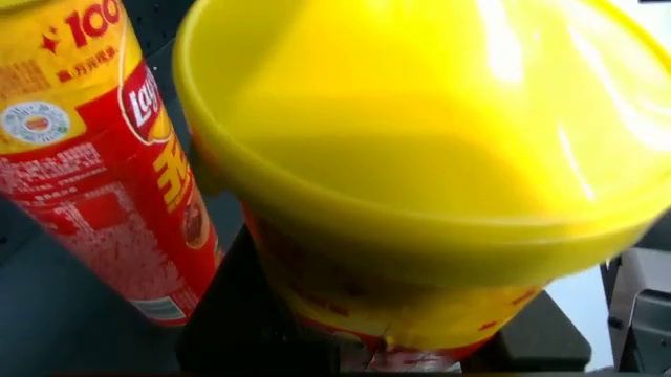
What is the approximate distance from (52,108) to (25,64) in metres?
0.013

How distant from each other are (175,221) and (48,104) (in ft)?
0.256

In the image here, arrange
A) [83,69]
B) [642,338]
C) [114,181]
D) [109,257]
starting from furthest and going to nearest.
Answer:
[642,338]
[109,257]
[114,181]
[83,69]

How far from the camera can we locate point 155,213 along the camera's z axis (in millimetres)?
153

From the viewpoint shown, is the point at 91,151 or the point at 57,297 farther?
the point at 57,297

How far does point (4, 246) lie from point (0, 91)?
226mm

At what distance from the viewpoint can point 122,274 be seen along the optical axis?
166 mm

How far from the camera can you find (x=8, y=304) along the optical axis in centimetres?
23.5

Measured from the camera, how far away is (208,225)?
204mm

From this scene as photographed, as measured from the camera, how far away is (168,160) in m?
0.148

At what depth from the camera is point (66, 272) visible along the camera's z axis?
251mm

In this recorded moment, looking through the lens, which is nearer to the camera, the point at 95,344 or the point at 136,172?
the point at 136,172

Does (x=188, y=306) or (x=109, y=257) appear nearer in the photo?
(x=109, y=257)

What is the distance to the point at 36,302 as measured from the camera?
23.7 cm

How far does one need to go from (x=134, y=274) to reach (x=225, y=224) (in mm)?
113

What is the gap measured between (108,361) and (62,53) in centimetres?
20.3

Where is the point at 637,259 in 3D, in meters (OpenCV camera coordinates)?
(0.333, 0.072, 0.376)

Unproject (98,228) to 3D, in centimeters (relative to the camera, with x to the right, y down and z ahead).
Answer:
(-9.7, 1.4, 13.9)

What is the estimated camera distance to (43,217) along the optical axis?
12.7 centimetres

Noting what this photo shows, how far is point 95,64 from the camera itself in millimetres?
104

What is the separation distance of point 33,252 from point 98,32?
24.4 cm

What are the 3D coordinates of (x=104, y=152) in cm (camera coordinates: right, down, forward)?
(-8.2, -1.5, 11.9)

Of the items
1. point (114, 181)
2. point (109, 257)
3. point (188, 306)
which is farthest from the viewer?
point (188, 306)
